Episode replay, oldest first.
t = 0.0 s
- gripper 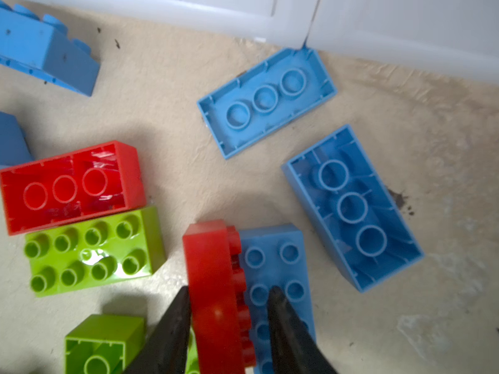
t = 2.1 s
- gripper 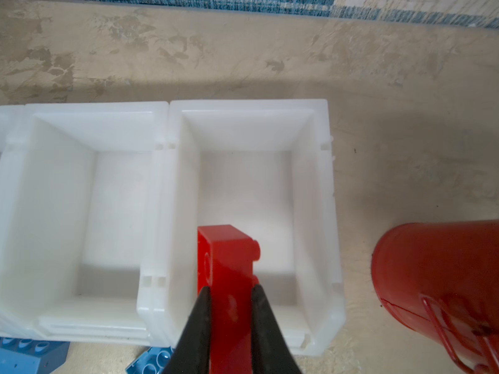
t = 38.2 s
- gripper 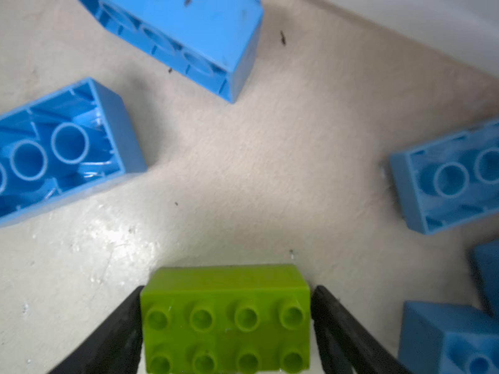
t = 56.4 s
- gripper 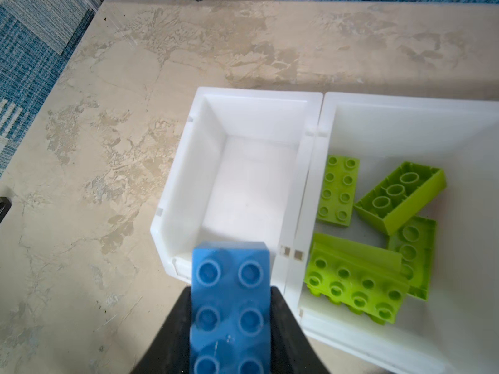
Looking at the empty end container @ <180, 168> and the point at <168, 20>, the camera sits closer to the empty end container @ <180, 168>.
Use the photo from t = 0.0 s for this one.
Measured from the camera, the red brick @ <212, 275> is nine centimetres away.
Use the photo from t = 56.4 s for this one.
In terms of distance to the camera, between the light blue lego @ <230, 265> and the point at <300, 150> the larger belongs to the point at <300, 150>.
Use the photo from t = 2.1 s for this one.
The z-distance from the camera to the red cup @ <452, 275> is fourteen centimetres.
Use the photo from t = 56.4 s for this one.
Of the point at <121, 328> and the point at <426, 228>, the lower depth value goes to the point at <426, 228>.
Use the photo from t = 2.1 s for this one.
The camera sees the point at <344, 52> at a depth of twenty-six centimetres.
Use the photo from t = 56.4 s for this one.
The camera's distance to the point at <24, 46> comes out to thirty-nine centimetres.
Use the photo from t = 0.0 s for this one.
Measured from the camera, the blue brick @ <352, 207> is ten centimetres away.
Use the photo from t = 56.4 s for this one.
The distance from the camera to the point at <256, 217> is twenty-four centimetres.
